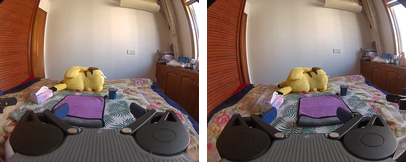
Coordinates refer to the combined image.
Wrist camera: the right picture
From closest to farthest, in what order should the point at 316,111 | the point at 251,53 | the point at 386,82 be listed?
the point at 316,111 < the point at 386,82 < the point at 251,53

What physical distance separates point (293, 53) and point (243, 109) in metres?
1.39

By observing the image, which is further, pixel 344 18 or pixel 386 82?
pixel 344 18

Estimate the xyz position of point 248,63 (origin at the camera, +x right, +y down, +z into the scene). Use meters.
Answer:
(-1.228, -0.479, 1.615)

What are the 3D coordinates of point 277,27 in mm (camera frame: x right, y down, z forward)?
(-584, -1126, 1453)

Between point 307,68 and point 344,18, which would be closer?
point 307,68

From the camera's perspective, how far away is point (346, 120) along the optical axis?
10.1cm

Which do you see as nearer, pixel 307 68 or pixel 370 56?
pixel 307 68

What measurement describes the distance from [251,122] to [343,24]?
207.8 cm

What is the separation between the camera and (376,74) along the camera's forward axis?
49.73 inches

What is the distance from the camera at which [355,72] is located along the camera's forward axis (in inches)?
70.85

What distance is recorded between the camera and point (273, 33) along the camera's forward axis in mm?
1485

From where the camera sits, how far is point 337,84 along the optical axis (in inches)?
36.55

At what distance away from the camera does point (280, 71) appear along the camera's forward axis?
1.72 metres

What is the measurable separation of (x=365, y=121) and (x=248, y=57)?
6.787 ft

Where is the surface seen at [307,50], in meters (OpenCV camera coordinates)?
(0.011, -0.663, 1.637)

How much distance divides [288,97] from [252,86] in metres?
0.50

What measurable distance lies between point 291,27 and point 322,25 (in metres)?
0.59

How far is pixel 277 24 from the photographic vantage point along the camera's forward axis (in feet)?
4.71

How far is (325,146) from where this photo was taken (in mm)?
49

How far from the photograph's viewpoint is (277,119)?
1.322ft

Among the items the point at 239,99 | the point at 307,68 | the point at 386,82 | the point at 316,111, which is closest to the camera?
the point at 316,111

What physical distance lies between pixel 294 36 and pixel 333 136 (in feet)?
5.86
